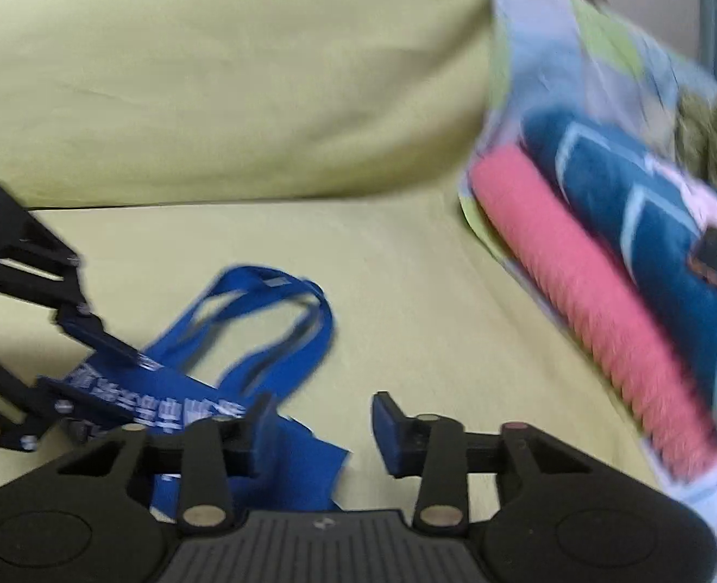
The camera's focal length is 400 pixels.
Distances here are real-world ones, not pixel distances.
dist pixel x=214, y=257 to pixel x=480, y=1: 517 mm
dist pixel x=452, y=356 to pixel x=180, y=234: 351 mm
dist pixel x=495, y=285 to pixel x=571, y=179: 156 mm
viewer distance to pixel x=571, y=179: 401 mm
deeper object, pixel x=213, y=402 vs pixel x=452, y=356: pixel x=452, y=356
